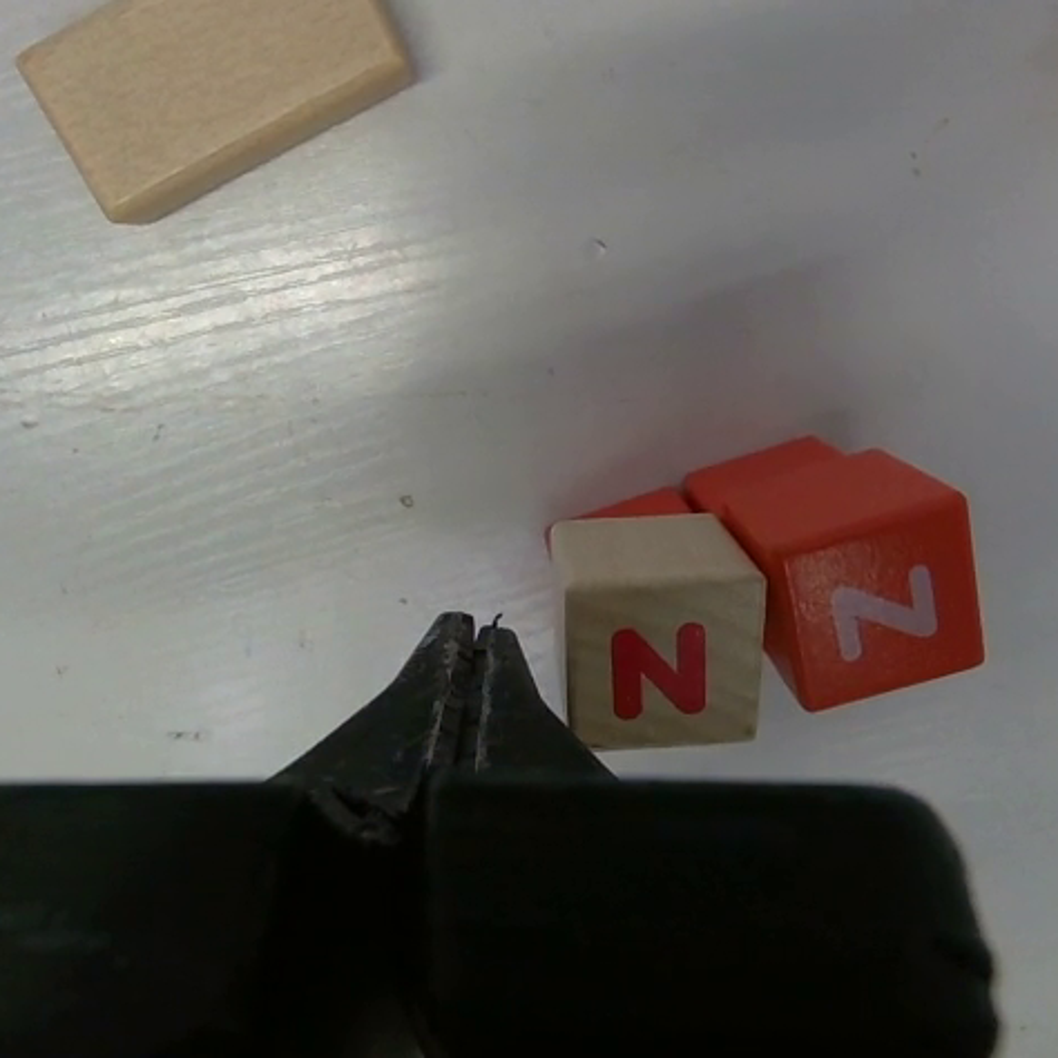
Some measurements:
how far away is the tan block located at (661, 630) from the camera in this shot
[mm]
132 mm.
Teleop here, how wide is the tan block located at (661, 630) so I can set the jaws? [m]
0.030 m.
